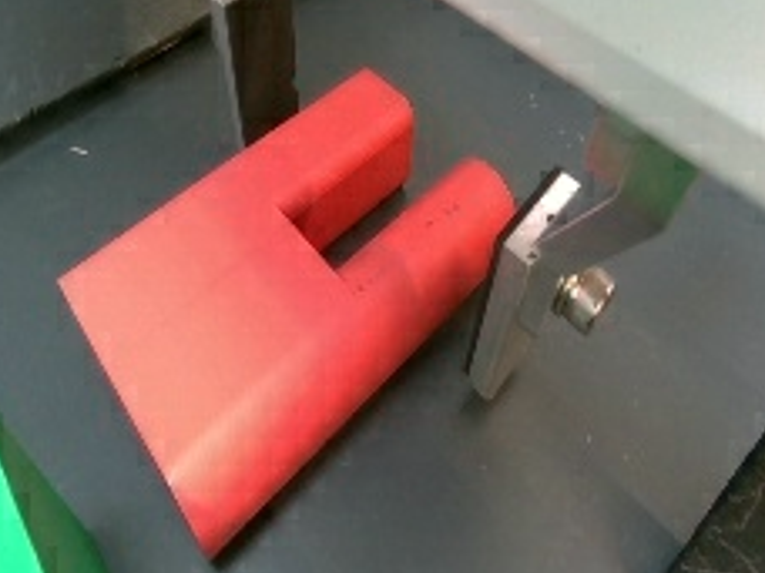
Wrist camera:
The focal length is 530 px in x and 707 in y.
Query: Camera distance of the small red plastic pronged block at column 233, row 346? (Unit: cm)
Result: 11.2 cm or so.
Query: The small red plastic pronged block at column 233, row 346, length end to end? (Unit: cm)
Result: Approximately 9.9 cm.
